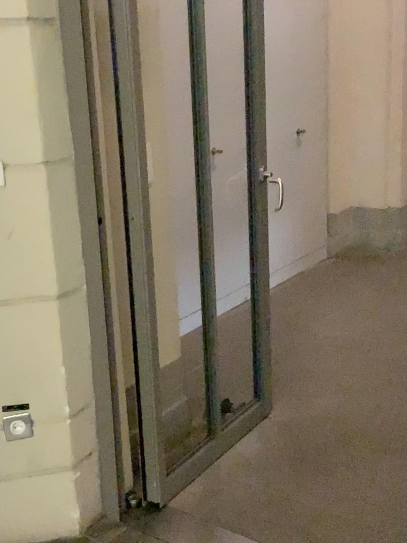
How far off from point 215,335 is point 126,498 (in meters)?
0.67

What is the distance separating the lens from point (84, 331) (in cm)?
238

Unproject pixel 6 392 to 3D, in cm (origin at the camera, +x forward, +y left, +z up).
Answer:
(232, 60, -37)

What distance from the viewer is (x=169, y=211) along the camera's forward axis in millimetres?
2848

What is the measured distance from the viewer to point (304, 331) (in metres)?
4.14

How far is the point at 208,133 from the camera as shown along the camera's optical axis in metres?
3.23

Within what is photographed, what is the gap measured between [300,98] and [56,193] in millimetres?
3035

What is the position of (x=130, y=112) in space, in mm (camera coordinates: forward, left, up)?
(2264, 220, 479)

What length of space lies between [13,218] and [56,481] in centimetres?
86

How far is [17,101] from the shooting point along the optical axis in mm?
2100

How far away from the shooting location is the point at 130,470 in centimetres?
256

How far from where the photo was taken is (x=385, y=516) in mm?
2514

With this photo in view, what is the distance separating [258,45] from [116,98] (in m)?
0.82

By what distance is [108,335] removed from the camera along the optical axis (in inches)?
96.9

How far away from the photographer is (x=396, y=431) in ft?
10.0

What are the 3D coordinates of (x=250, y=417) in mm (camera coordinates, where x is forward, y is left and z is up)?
(3182, -198, -608)
